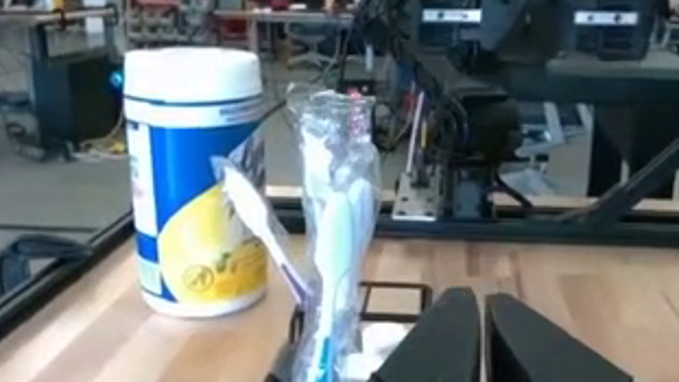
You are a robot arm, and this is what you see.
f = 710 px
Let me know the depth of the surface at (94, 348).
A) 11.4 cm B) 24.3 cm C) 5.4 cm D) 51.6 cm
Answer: D)
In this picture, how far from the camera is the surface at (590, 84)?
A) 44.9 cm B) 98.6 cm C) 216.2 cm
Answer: B)
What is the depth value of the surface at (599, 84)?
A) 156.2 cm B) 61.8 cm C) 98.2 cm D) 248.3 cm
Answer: C)
